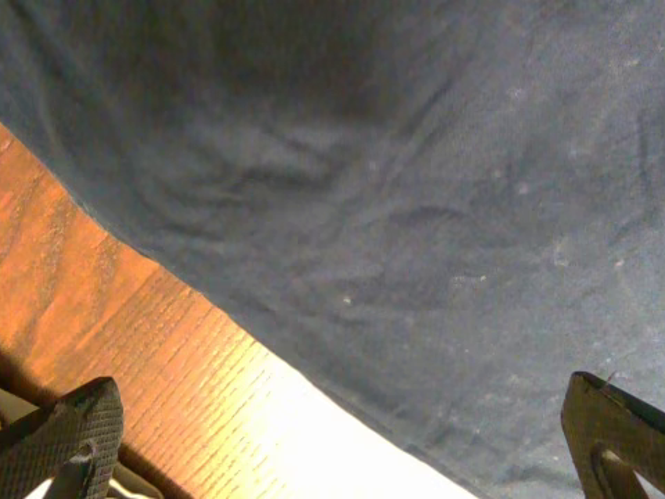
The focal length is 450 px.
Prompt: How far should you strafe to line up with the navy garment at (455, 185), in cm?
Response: right by 4.6

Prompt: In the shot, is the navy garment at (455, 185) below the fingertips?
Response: no

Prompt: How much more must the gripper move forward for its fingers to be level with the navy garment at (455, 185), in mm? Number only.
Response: 103

